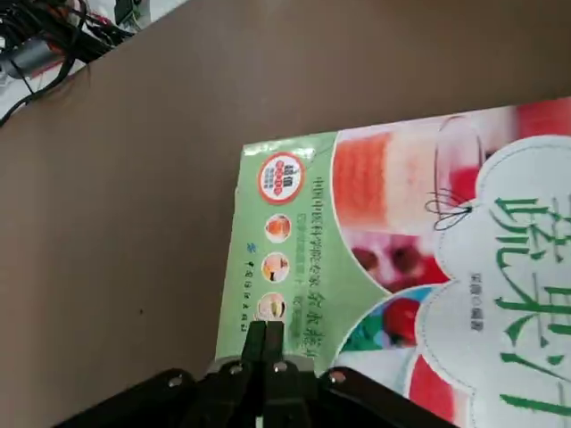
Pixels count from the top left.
camera to point (x=451, y=235) distance pls
Round it. Tell me briefly.
Answer:
The camera is separated from point (x=451, y=235) by 6 inches.
I'd like to know which is nearer the camera: point (x=67, y=175) or point (x=273, y=99). Tell me briefly.
Answer:
Of point (x=67, y=175) and point (x=273, y=99), nearest the camera position is point (x=273, y=99).
Need the closer of point (x=318, y=98) and point (x=525, y=304) to the camera. Tell me briefly.
Answer:
Looking at point (x=318, y=98) and point (x=525, y=304), the camera sits closer to point (x=525, y=304).
Say whether point (x=213, y=223) is located less than 7.1 inches from the camera that shot this. True or false?
Answer:
False.
